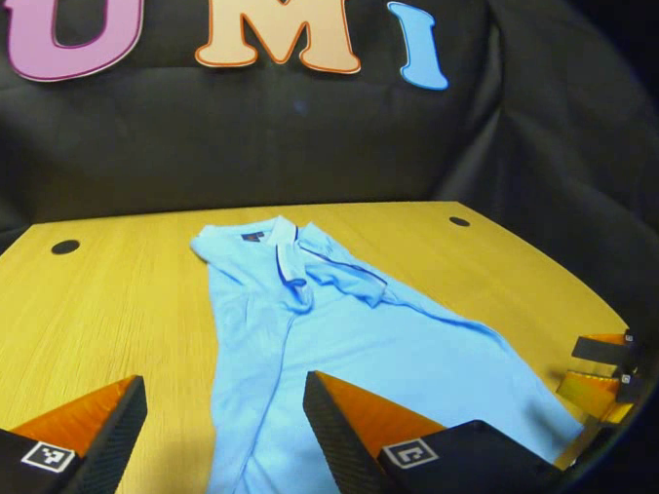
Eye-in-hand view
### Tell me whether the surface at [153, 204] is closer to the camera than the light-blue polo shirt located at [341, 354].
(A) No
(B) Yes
A

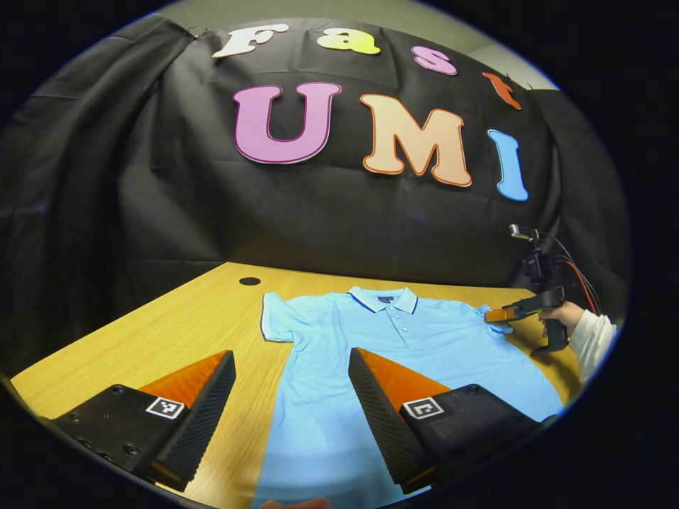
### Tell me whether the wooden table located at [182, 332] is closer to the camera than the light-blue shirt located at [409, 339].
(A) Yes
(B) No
A

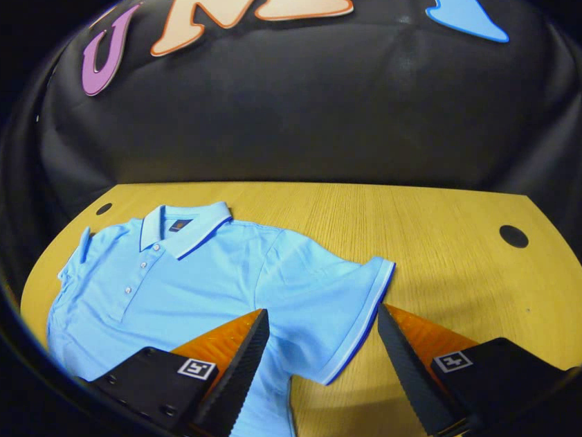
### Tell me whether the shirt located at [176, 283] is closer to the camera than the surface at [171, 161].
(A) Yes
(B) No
A

